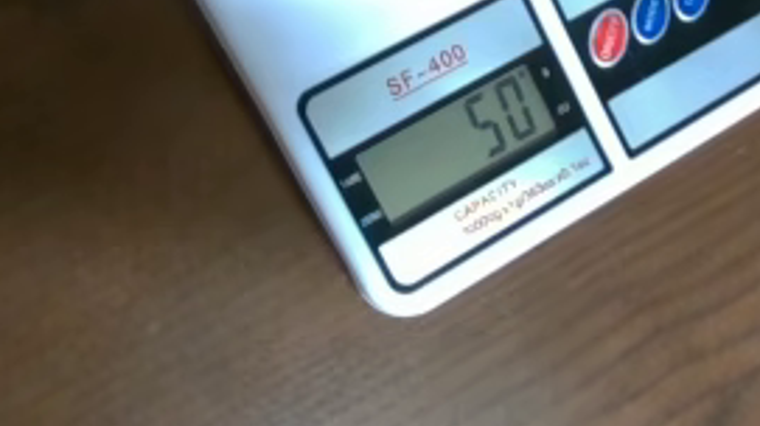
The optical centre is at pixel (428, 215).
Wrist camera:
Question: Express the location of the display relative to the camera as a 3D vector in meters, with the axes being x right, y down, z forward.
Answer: (0.015, -0.022, 0.231)

